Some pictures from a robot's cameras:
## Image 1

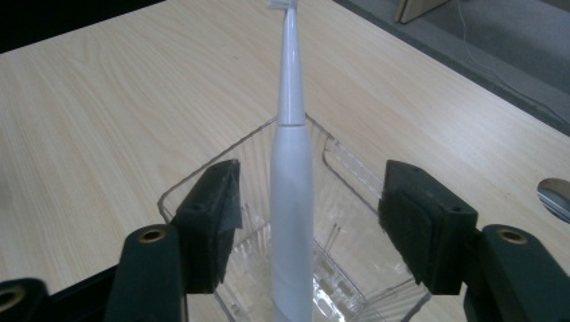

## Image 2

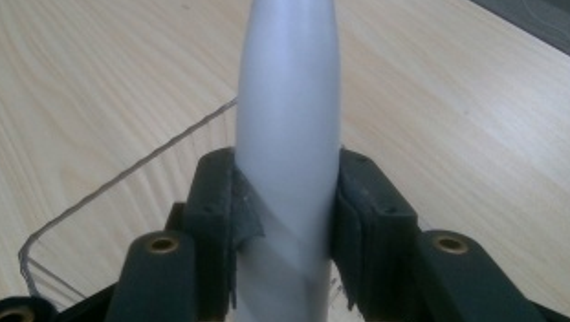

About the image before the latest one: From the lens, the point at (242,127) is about 12.1 in away.
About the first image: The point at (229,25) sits 16.4 in from the camera.
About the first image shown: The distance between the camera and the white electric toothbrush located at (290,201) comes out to 5.7 in.
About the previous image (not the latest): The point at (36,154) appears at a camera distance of 11.1 in.
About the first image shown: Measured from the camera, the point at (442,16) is 70.2 in away.
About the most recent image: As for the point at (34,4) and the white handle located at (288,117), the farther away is the point at (34,4).
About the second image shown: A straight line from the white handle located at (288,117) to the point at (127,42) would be 10.5 in long.
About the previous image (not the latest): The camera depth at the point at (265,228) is 9.6 in.
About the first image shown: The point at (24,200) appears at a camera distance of 10.0 in.
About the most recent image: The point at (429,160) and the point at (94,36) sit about 10.6 in from each other.
